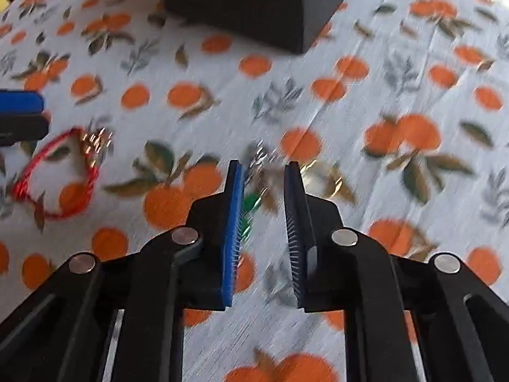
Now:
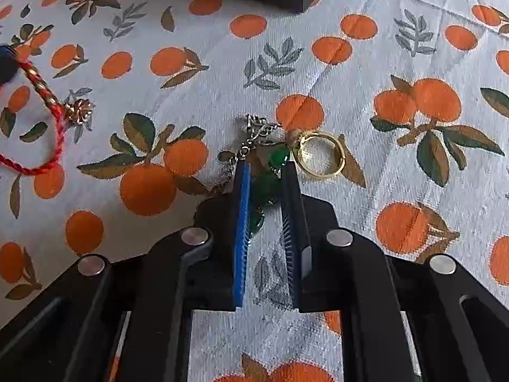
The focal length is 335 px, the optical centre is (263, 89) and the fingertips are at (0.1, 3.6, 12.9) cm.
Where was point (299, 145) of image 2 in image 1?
[300, 172]
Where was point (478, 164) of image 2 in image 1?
[455, 186]
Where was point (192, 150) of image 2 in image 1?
[208, 175]
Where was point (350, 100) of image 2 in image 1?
[345, 132]
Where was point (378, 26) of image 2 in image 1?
[369, 67]
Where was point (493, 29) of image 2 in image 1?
[472, 67]
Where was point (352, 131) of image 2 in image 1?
[346, 159]
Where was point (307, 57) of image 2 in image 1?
[307, 95]
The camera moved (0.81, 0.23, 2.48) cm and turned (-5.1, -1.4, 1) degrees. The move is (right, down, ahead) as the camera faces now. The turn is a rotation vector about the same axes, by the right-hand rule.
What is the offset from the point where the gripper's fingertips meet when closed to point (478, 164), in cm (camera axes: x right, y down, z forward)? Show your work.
In image 1: (455, 186)
Lens distortion: too large to triangulate
Depth by eye ≈ 12.3 cm
Right of the camera ≈ 9.5 cm
Down from the camera ≈ 3.3 cm
From the fingertips = (right, down, depth) − fingertips = (9.5, 3.3, 12.3) − (0.1, 3.6, 12.9) = (9.4, -0.3, -0.6) cm
If I closed now, would that point be between the fingertips? no
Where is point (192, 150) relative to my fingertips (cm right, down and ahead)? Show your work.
In image 1: (208, 175)
Lens distortion: small
Corrected for the turn = (208, 175) rotated by (5.1, 1.4, -1) degrees = (219, 144)
Shift in x = 219 − 192 = 27 px
Pixels from centre = 219 − 263 = -44 px
Depth = (focal length × move right − pixels from centre × move ahead) / shift = (335 × 0.81 − (-44) × 2.48) / 27 = (271.35 − (-109.12)) / 27 = 380.47 / 27 = 14.1 cm
Right of the camera = (x − centre x) × depth / focal length = (192 − 263) × 14.1 / 335 = -3.0 cm
Down from the camera = (y − centre y) × depth / focal length = (150 − 89) × 14.1 / 335 = 2.6 cm
From the fingertips = (right, down, depth) − fingertips = (-3.0, 2.6, 14.1) − (0.1, 3.6, 12.9) = (-3.1, -1.0, 1.2) cm
If I closed now, would that point be between the fingertips? maybe
